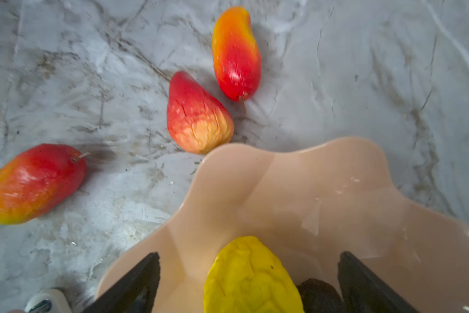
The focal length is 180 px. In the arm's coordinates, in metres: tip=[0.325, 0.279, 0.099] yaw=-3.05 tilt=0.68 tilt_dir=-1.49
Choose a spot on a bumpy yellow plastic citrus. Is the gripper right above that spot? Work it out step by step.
Bumpy yellow plastic citrus: at (251, 290)
Where the gripper would land: (247, 245)
Error right in the image ~ 0.002 m
Error up in the image ~ -0.018 m
Image right, in the arm's axes = (cos(yaw), sin(yaw)) = (cos(-3.05), sin(-3.05)) = (-0.996, -0.091)
Image up, in the arm's axes = (-sin(yaw), cos(yaw)) = (0.091, -0.996)
Move = error right * image right + error up * image up = 0.002 * (-0.996, -0.091) + (-0.018) * (0.091, -0.996) = (-0.004, 0.018) m
Goal = tip + move = (0.325, 0.279) + (-0.004, 0.018) = (0.321, 0.297) m
Distance to move = sqrt((-0.004)**2 + 0.018**2) = 0.018 m
Lined up (within 0.02 m)? 0.018 < 0.02, so yes
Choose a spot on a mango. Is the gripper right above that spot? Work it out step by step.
Mango: at (199, 121)
Where the gripper would land: (247, 245)
Error right in the image ~ -0.036 m
Error up in the image ~ 0.084 m
Image right, in the arm's axes = (cos(yaw), sin(yaw)) = (cos(-3.05), sin(-3.05)) = (-0.996, -0.091)
Image up, in the arm's axes = (-sin(yaw), cos(yaw)) = (0.091, -0.996)
Move = error right * image right + error up * image up = -0.036 * (-0.996, -0.091) + 0.084 * (0.091, -0.996) = (0.043, -0.080) m
Goal = tip + move = (0.325, 0.279) + (0.043, -0.080) = (0.368, 0.199) m
Distance to move = sqrt(0.043**2 + (-0.080)**2) = 0.091 m
Lined up (within 0.02 m)? 0.091 >= 0.02, so no
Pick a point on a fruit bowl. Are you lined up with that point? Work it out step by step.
Fruit bowl: at (318, 201)
Where the gripper would land: (247, 245)
Error right in the image ~ 0.062 m
Error up in the image ~ 0.027 m
Image right, in the arm's axes = (cos(yaw), sin(yaw)) = (cos(-3.05), sin(-3.05)) = (-0.996, -0.091)
Image up, in the arm's axes = (-sin(yaw), cos(yaw)) = (0.091, -0.996)
Move = error right * image right + error up * image up = 0.062 * (-0.996, -0.091) + 0.027 * (0.091, -0.996) = (-0.059, -0.033) m
Goal = tip + move = (0.325, 0.279) + (-0.059, -0.033) = (0.266, 0.246) m
Distance to move = sqrt((-0.059)**2 + (-0.033)**2) = 0.068 m
Lined up (within 0.02 m)? 0.068 >= 0.02, so no
